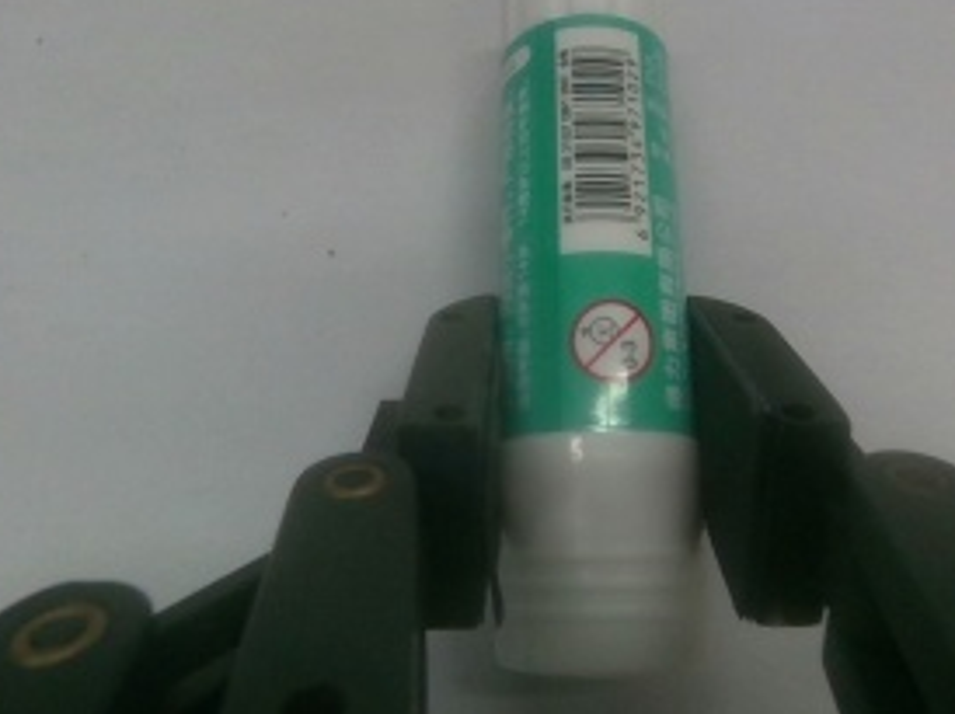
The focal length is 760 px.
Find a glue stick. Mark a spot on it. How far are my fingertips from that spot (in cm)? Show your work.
Where the fingertips would meet: pixel (588, 357), depth ≈ 11.2 cm
Glue stick: pixel (597, 572), depth ≈ 7.2 cm
Forward = object depth - fingertip depth = 7.2 - 11.2 = -4.0 cm
Right of the fingertips ≈ -0.3 cm
Down from the fingertips ≈ 1.8 cm
Straight-line distance = sqrt(forward^2 + right^2 + down^2) = sqrt((-4.0)^2 + (-0.3)^2 + 1.8^2) = 4.4 cm
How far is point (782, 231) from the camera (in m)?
0.120
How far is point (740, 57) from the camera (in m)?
0.129
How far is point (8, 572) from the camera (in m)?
0.100
